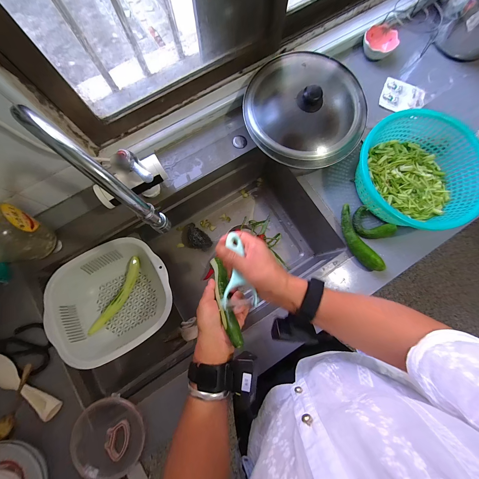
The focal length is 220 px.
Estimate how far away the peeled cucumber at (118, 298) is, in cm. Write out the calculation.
Edges: (137, 256), (91, 335)
True span ≈ 24.3 cm
Span in the image = sqrt((137 - 91)^2 + (335 - 256)^2) = 91 px
Distance = focal length * true span / span in the image = 220 * 24.3 / 91 = 58.7 cm
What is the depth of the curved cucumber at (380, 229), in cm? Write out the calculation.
Edges: (355, 211), (393, 234)
True span ≈ 11.0 cm
Span in the image = sqrt((393 - 355)^2 + (234 - 211)^2) = 44 px
Distance = focal length * true span / span in the image = 220 * 11.0 / 44 = 55.0 cm
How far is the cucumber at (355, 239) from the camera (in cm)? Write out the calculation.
Edges: (342, 206), (382, 271)
True span ≈ 18.3 cm
Span in the image = sqrt((382 - 342)^2 + (271 - 206)^2) = 76 px
Distance = focal length * true span / span in the image = 220 * 18.3 / 76 = 53.0 cm
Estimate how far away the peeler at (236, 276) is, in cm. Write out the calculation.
Edges: (226, 239), (231, 306)
True span ≈ 11.1 cm
Span in the image = sqrt((231 - 226)^2 + (306 - 239)^2) = 67 px
Distance = focal length * true span / span in the image = 220 * 11.1 / 67 = 36.4 cm
